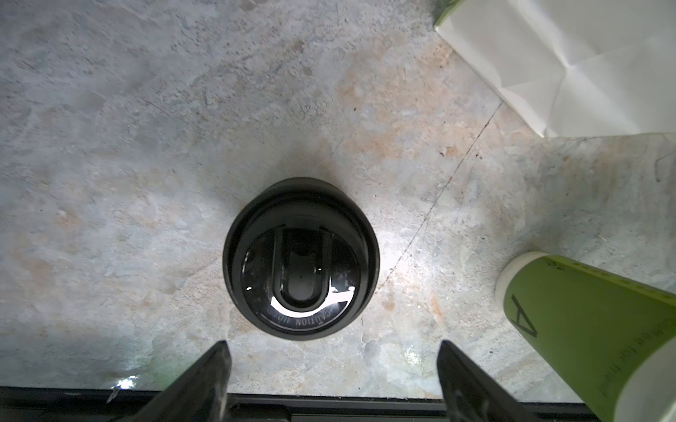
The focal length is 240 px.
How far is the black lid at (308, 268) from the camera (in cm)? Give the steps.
True span ≈ 8.8 cm
Opposite edges: (244, 208), (358, 314)
Span in the image = √((358 − 244)² + (314 − 208)²) = 156 px
Depth = focal length × true span ÷ span in the image = 240 × 8.8 ÷ 156 = 13.5 cm
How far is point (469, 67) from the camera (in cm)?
15.8
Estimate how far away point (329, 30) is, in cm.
14.6
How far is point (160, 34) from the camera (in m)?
0.14
